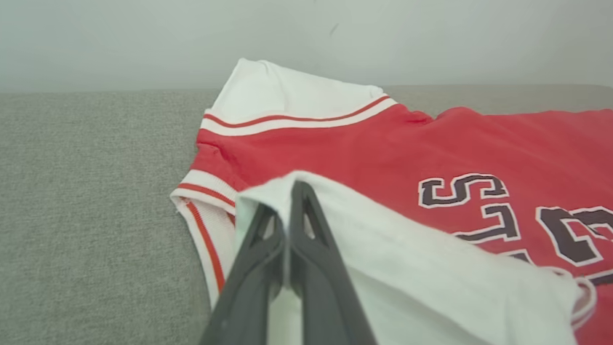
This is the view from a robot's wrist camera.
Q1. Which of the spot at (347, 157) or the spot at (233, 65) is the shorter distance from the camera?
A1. The spot at (347, 157).

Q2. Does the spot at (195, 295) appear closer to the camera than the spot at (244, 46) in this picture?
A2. Yes.

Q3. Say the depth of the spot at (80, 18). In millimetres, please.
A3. 348 mm.

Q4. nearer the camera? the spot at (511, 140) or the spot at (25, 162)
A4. The spot at (25, 162).

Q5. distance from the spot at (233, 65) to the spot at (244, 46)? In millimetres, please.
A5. 27 mm.

